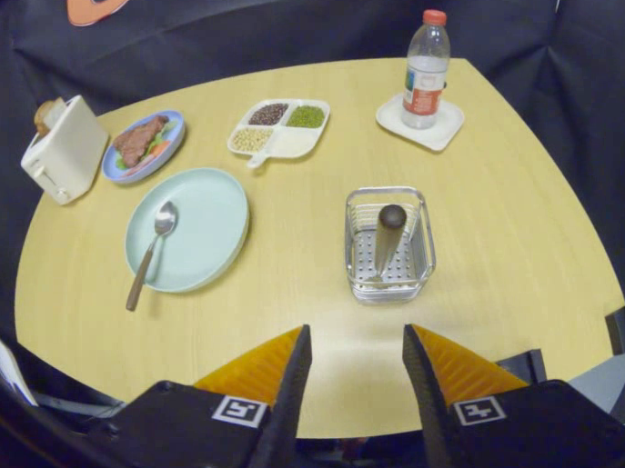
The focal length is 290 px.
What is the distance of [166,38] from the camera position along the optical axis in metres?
0.544

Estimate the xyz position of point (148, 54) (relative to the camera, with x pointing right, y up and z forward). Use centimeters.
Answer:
(-50.9, 54.8, 57.5)

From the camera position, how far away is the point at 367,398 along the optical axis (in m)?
0.244

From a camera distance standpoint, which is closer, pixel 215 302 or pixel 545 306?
pixel 545 306

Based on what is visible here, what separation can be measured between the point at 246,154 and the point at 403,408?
1.495 feet

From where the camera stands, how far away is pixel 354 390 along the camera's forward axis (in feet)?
0.827

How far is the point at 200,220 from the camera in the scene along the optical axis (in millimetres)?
394

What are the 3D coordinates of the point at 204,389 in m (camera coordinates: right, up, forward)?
(-0.042, -0.064, 0.085)

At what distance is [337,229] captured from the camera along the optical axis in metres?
0.357

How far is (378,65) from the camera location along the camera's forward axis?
0.567m

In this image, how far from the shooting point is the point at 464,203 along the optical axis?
33.7cm

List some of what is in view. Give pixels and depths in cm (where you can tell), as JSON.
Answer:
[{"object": "wire cutlery holder", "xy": [387, 244]}, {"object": "white toaster", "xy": [63, 149]}, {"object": "water bottle", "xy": [425, 69]}, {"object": "spoon", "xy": [152, 244], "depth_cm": 35.9}, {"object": "pale green plate", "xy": [204, 228], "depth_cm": 38.6}, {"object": "white coaster", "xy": [419, 124], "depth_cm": 40.0}]

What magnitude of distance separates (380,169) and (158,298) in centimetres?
37.0

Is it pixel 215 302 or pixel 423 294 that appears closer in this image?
pixel 423 294

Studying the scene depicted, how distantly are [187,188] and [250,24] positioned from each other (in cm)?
54.4

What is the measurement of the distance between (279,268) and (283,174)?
0.545 feet

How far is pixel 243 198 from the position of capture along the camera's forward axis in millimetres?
374

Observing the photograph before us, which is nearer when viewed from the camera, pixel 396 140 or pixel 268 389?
pixel 268 389
